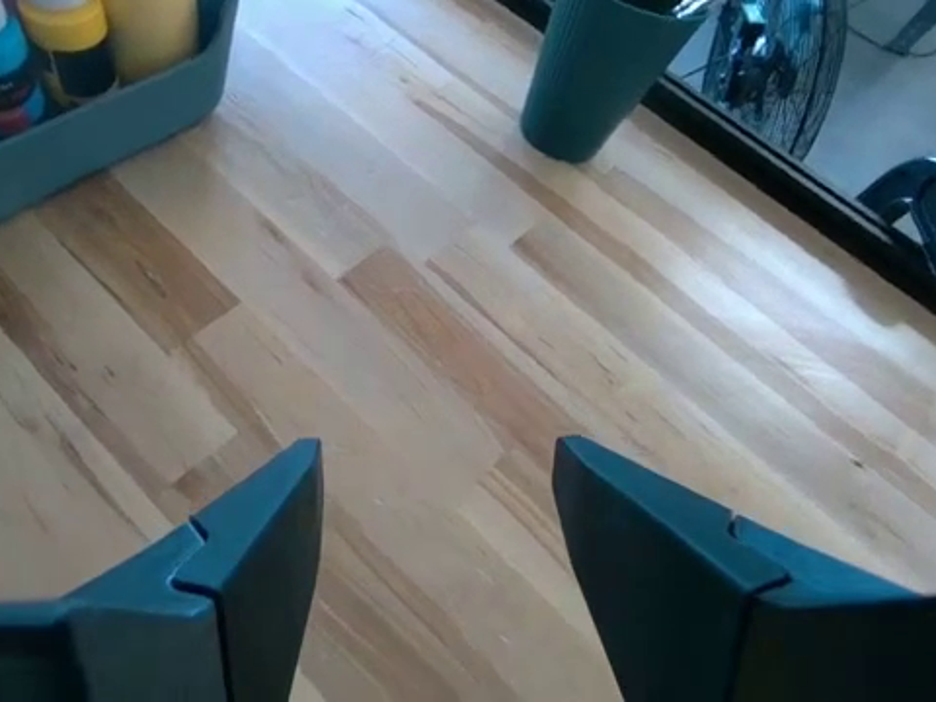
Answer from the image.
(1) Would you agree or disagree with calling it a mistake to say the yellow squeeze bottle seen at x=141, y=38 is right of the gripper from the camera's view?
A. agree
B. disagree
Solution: A. agree
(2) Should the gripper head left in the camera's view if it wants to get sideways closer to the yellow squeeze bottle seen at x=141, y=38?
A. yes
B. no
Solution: A. yes
